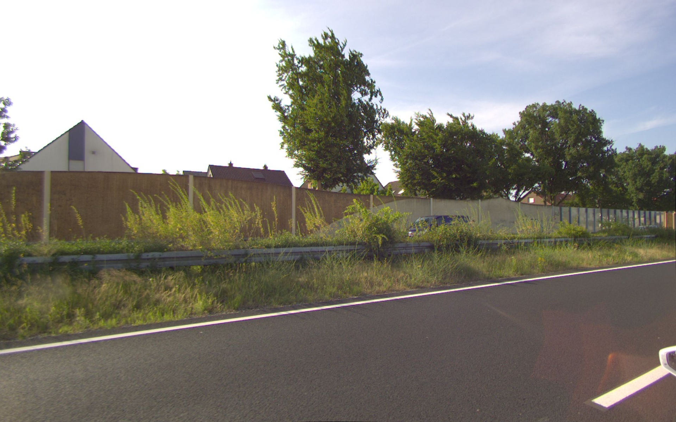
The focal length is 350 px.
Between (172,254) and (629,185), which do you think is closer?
(172,254)

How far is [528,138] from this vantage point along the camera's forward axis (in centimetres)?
4528

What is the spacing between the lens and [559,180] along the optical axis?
46.3 m

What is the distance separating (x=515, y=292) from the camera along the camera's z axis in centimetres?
679

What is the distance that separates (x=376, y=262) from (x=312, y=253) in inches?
64.0

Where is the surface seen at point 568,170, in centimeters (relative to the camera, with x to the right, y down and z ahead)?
(2955, -532, 4488)

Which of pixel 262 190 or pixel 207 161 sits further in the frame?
pixel 207 161

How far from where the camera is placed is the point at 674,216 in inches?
2256

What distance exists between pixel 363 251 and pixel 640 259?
1036 centimetres

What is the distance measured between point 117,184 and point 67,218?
254 cm

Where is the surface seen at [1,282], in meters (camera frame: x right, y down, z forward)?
(-5.45, 1.06, 5.57)

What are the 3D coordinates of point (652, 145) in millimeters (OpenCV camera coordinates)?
(56060, -11744, 62386)

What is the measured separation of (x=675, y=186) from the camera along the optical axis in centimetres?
5678

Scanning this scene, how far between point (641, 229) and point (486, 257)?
15.8m

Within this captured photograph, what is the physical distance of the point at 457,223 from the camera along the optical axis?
39.0ft

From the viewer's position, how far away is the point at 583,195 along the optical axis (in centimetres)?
5528

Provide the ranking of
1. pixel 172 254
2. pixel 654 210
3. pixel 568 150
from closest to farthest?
1. pixel 172 254
2. pixel 568 150
3. pixel 654 210

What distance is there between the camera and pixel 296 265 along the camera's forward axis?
8323 millimetres

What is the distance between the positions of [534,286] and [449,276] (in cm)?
188

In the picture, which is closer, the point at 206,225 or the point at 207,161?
the point at 206,225

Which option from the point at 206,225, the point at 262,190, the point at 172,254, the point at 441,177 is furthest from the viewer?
the point at 441,177

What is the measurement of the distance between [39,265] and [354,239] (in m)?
6.52

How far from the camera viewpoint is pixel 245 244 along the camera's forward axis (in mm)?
7879
